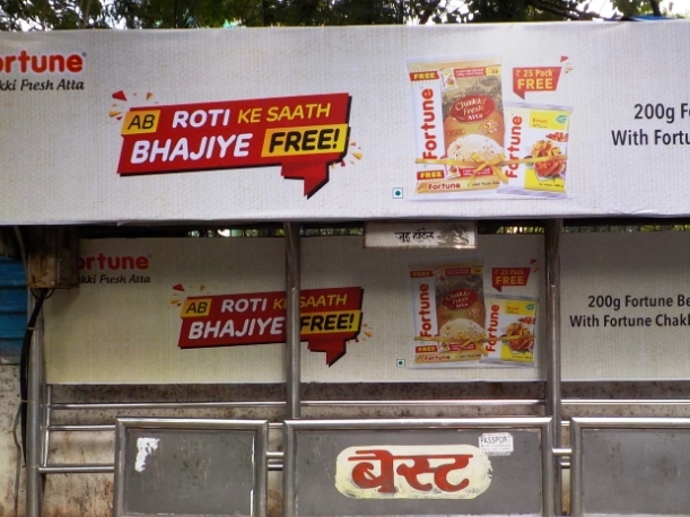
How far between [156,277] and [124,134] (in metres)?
1.19

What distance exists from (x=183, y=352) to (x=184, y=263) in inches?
23.1

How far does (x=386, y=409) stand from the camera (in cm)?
638

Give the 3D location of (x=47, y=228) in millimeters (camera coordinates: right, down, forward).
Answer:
(-1802, -180, 5906)

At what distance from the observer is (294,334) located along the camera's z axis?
6.06 metres

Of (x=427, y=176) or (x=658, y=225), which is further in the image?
(x=658, y=225)

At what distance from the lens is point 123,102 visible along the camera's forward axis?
550 centimetres

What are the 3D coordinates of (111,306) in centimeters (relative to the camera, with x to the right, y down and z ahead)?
(-153, 32, 633)

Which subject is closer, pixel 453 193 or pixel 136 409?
pixel 453 193

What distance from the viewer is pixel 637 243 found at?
20.2 feet

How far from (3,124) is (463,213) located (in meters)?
2.65

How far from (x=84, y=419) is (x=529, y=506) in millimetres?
3052

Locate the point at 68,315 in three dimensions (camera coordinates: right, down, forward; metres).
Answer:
(-1.80, 0.37, 6.32)

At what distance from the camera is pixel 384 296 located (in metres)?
6.25

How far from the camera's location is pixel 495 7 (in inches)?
322

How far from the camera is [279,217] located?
5.38 m

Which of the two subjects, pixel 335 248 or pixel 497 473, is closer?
pixel 497 473

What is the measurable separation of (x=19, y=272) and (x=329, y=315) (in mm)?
2148

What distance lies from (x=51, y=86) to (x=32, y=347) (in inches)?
66.1

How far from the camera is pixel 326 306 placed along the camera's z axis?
629cm

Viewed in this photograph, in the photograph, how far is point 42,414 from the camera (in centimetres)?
615
